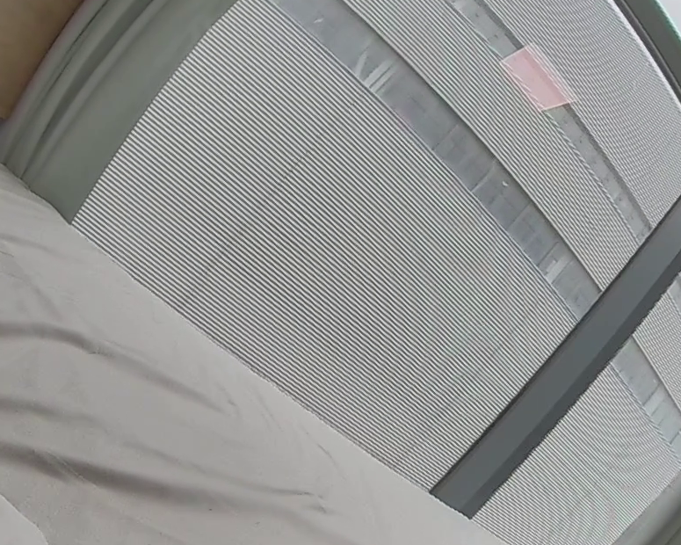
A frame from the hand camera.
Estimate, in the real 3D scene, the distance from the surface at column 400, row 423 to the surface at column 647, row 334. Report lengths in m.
0.885
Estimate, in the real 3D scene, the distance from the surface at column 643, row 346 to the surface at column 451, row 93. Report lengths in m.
1.010
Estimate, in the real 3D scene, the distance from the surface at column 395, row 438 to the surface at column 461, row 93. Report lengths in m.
1.009
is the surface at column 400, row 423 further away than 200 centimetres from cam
No.
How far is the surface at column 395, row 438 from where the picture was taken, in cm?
129.6
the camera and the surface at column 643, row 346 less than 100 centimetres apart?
No.
